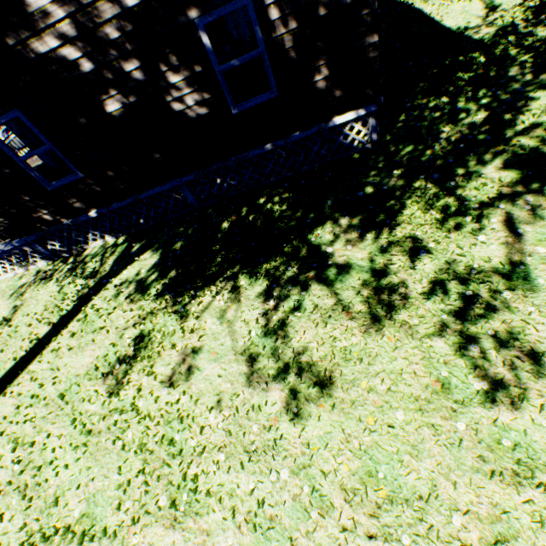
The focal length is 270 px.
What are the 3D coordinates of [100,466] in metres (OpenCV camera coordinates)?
(-2.71, 3.03, 4.28)

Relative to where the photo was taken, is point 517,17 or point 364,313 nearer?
point 364,313

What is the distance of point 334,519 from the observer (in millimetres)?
3057

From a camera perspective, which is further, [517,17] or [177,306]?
[517,17]

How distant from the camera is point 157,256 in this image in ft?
23.3

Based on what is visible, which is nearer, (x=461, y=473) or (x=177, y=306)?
(x=461, y=473)

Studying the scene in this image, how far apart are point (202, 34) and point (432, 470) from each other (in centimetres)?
739

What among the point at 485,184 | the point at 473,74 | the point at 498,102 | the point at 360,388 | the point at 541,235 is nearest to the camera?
the point at 360,388

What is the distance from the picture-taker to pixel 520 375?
3287mm

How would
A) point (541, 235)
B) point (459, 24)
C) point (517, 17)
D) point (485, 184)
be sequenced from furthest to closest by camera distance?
point (459, 24), point (517, 17), point (485, 184), point (541, 235)

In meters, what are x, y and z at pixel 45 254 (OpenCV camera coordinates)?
(-7.01, -0.57, 8.41)

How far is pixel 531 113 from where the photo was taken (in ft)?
18.9

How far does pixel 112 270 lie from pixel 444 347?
767 cm

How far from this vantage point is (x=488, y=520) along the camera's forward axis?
2701 millimetres

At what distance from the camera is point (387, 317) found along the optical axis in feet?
13.8

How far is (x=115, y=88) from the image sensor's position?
5375 mm

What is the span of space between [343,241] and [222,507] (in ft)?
15.0

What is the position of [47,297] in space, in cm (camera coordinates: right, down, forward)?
(-628, 68, 760)

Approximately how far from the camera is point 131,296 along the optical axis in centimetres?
646

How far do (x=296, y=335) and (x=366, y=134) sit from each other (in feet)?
19.2

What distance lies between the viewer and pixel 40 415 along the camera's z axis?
5242 mm

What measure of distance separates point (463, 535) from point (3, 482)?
22.4 feet

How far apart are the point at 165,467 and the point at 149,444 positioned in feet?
1.51
